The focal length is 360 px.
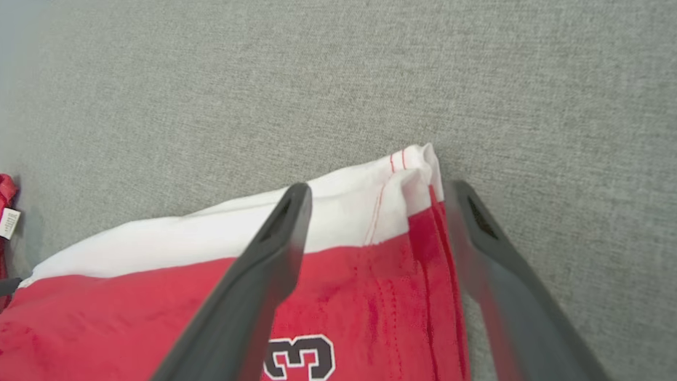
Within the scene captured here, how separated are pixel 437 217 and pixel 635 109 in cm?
7.8

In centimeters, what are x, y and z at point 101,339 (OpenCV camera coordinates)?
(-13.0, 8.2, 21.2)

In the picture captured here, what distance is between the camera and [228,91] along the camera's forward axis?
0.723ft

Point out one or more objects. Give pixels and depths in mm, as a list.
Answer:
- garment (131, 325): 199 mm

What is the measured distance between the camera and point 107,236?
22.9 cm

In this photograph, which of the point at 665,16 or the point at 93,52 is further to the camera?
the point at 93,52

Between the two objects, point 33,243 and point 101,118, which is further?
point 33,243

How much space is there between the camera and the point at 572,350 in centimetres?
6.0

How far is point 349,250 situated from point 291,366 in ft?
0.185

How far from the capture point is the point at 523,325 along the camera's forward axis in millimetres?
67

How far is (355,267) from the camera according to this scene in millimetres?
143

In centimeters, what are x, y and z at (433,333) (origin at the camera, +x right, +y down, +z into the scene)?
(3.5, 5.2, 13.2)

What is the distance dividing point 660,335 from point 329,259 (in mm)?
112

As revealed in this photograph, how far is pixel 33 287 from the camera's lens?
0.264 metres

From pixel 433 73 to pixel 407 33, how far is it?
1.11 inches

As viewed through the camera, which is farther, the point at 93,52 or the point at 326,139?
the point at 93,52

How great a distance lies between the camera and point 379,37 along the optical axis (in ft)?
0.568

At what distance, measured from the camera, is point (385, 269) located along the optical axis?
139mm
